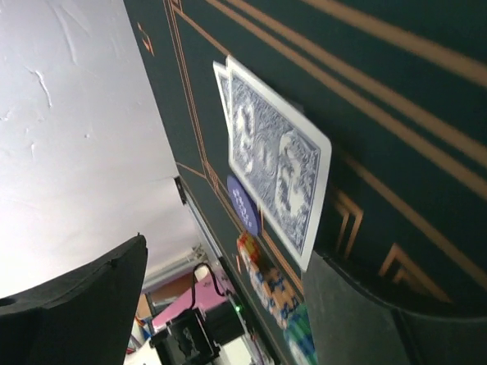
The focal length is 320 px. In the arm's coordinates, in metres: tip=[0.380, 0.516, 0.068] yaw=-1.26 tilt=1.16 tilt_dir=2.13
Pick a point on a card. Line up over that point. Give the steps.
Card: pixel (279, 153)
Where the gripper would land: (282, 217)
Offset right in the picture ≈ -0.017 m
Offset up in the picture ≈ 0.028 m
Picture right, in the arm's axes = (cos(yaw), sin(yaw)) = (cos(-1.26), sin(-1.26)) = (0.306, -0.952)
Picture up, in the arm's axes = (-sin(yaw), cos(yaw)) = (0.952, 0.306)
Move = offset right × picture right + offset up × picture up = -0.017 × (0.306, -0.952) + 0.028 × (0.952, 0.306) = (0.021, 0.025) m
Target = tip + move = (0.380, 0.516) + (0.021, 0.025) = (0.401, 0.541) m
Distance to move = √(0.021² + 0.025²) = 0.033 m
Already lined up (within 0.02 m)? 0.033 ≥ 0.02, so no
